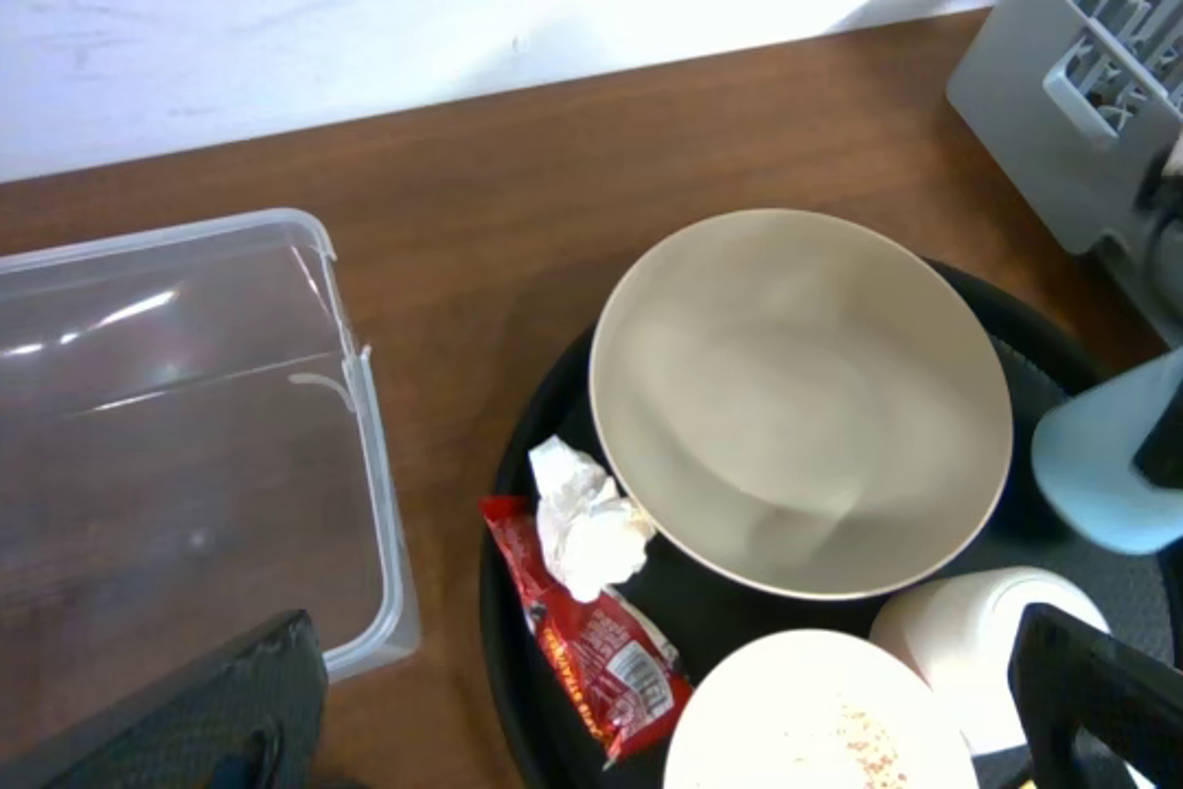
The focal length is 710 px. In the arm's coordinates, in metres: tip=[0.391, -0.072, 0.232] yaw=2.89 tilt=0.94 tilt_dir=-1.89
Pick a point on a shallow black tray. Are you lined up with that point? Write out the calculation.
Shallow black tray: pixel (1164, 595)
Spot straight below the gripper: (620, 728)
Error right in the picture ≈ 0.275 m
Error up in the picture ≈ 0.066 m
Picture right, in the arm's axes = (cos(yaw), sin(yaw)) = (cos(2.89), sin(2.89)) = (-0.969, 0.249)
Picture up, in the arm's axes = (-sin(yaw), cos(yaw)) = (-0.249, -0.969)
Move = error right × picture right + error up × picture up = 0.275 × (-0.969, 0.249) + 0.066 × (-0.249, -0.969) = (-0.283, 0.005) m
New position = tip + move = (0.391, -0.072) + (-0.283, 0.005) = (0.108, -0.067) m
Length of the move = √((-0.283)² + 0.005²) = 0.283 m
Lined up (within 0.02 m)? 0.283 ≥ 0.02, so no
